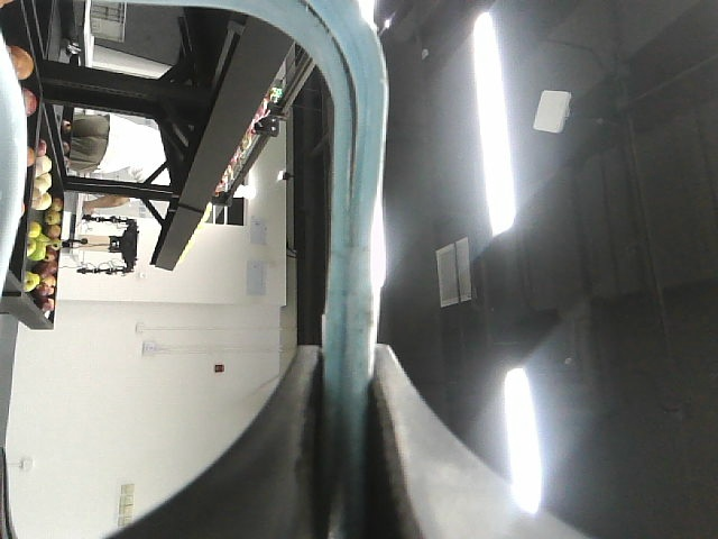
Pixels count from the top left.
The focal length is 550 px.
camera proximity the point at 392,434 vs the point at 137,89: The point at 392,434
depth at the point at 224,145: 1.571 metres
distant one of the point at 201,191, the point at 497,489: The point at 201,191
measured depth of the point at 384,483: 0.074 metres
the point at 293,487 z-depth: 0.069 metres
d(the point at 384,483, the point at 497,489): 0.015 metres
